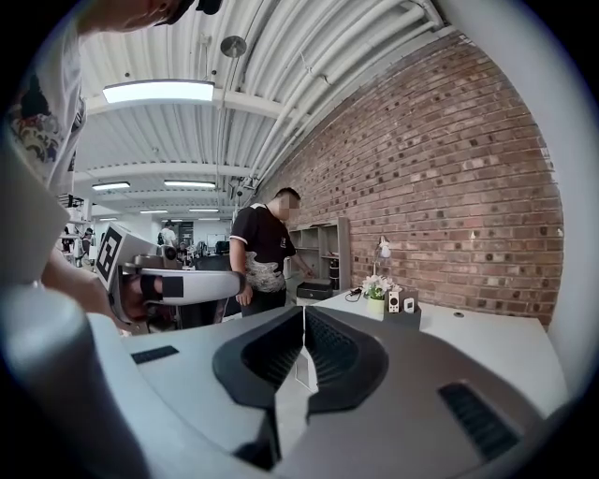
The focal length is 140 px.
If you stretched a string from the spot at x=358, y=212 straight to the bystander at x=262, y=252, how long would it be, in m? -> 0.80 m
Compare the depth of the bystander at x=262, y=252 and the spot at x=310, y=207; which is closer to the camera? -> the bystander at x=262, y=252
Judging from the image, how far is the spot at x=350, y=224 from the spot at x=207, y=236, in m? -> 4.33 m
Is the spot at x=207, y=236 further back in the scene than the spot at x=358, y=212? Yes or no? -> yes
